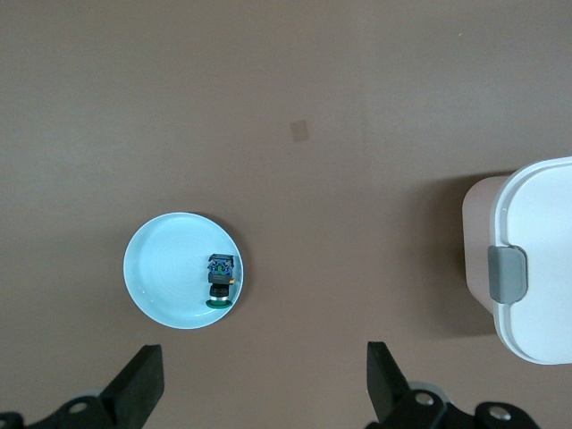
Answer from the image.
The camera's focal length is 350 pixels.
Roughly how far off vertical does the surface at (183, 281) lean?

89°

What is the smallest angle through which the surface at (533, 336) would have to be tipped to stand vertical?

89°

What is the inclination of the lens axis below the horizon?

82°

